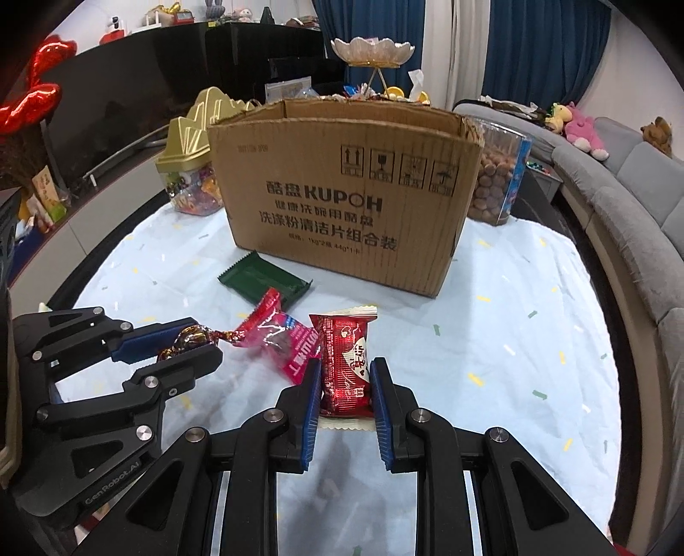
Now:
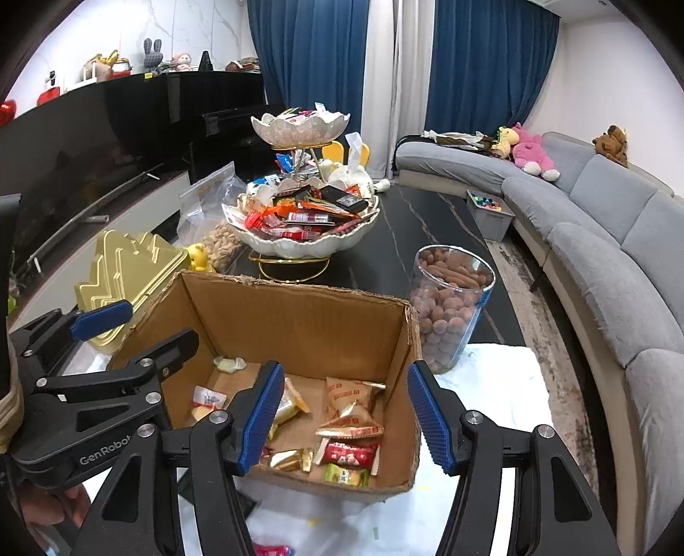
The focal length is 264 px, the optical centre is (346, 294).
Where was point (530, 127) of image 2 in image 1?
[583, 108]
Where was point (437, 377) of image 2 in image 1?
[489, 225]
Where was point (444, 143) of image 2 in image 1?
[499, 108]
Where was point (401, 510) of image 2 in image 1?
[462, 311]
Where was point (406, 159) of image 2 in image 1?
[462, 116]
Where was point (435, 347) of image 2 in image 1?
[487, 191]
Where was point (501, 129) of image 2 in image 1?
[555, 105]
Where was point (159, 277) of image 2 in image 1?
hidden
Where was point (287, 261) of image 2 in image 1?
hidden
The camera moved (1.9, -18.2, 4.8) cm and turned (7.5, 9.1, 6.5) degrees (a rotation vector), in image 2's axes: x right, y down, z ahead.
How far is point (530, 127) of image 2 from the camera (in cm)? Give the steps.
Match in image 1: (583, 108)
Lens distortion: too large to triangulate
Depth: about 170.9 cm
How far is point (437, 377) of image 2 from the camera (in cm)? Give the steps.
Match in image 1: (489, 225)
Lens distortion: too large to triangulate
Depth: about 32.4 cm
